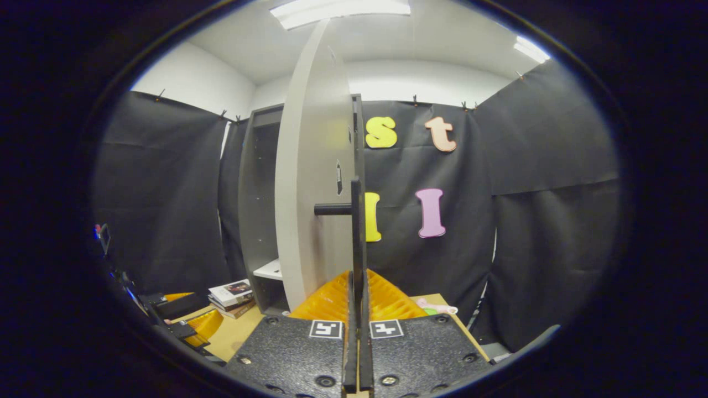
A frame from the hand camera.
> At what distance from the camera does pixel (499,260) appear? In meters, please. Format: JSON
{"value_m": 0.821}
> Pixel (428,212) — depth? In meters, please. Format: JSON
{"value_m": 0.952}
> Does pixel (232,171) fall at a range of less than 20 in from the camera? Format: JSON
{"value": false}
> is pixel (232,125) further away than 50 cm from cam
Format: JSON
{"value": true}
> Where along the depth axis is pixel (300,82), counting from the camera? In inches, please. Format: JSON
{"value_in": 4.6}
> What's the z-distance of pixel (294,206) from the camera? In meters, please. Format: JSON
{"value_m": 0.113}
